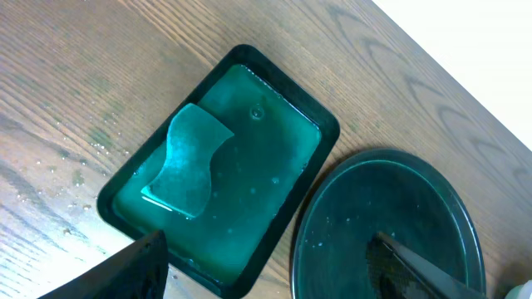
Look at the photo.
Input: How far must I translate sideways so my jaws align with the green tray seen at 287,127?
A) 28 mm to the left B) 28 mm to the right
Output: B
Input: Along the gripper's pointing direction, how far is the fingertip plane from the green tray seen at 287,127?
A) 70 mm B) 143 mm C) 605 mm D) 295 mm
Output: D
